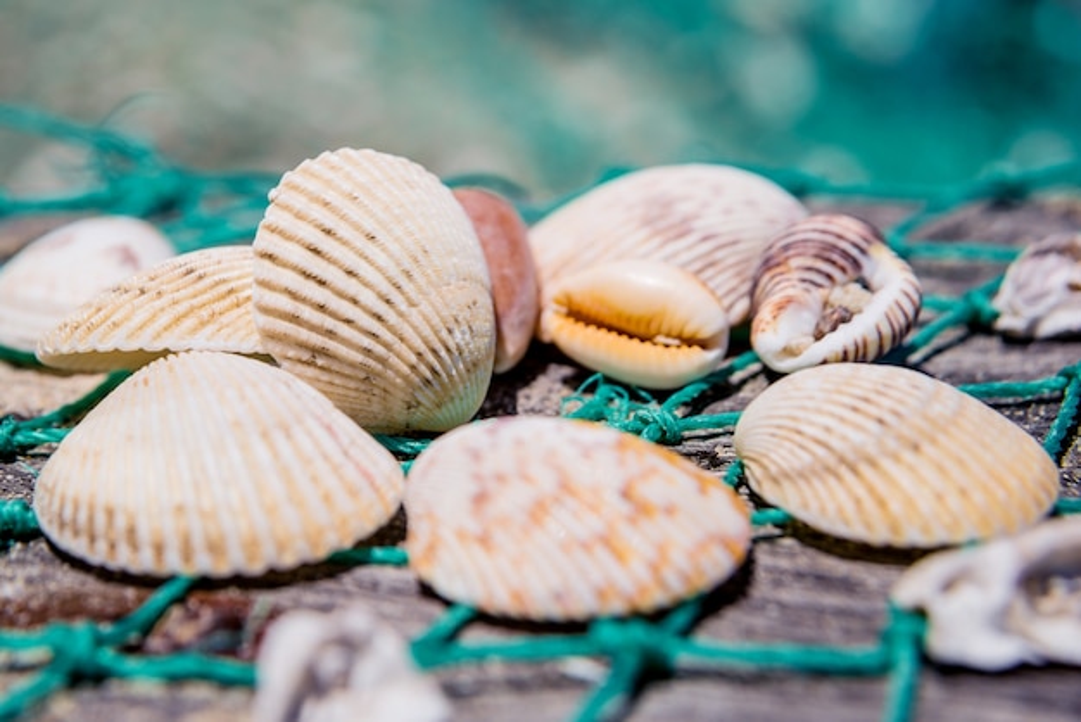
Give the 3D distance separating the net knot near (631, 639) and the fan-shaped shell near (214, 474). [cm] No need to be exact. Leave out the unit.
5

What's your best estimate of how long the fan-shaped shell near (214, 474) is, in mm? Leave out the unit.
38

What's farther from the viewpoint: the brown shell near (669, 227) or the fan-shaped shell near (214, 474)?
brown shell

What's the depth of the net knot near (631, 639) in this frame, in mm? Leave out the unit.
133

